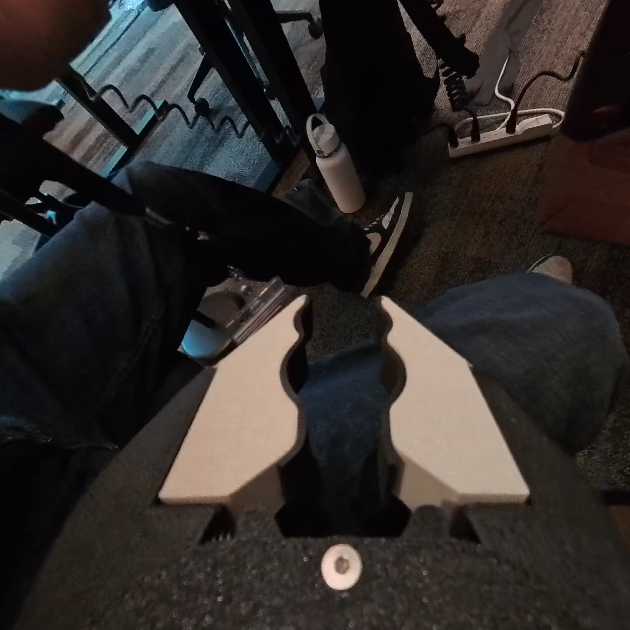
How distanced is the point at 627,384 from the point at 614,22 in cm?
71.0

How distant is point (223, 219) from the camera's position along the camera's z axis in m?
0.52

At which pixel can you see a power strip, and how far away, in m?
(502,131), 0.909 m

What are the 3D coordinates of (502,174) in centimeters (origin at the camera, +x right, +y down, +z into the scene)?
(51.5, -38.0, 89.1)

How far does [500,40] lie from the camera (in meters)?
1.12

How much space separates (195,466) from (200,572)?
23 millimetres

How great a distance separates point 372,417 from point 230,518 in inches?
5.04

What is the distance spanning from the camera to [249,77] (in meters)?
1.06

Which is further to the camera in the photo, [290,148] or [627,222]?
[290,148]

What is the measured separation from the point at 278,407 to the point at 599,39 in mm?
1015

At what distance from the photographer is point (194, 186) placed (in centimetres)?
49.0

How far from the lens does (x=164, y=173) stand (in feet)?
1.53

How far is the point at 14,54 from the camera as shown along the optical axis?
0.972 feet

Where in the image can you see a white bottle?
[337,164]

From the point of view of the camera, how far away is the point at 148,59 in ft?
7.66

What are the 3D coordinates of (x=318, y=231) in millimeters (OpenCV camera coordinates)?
(13, -170, 717)

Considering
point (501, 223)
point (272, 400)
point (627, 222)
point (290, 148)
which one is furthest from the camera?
point (290, 148)

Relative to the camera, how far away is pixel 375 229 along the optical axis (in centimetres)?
85.0

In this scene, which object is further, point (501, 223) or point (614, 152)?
point (501, 223)
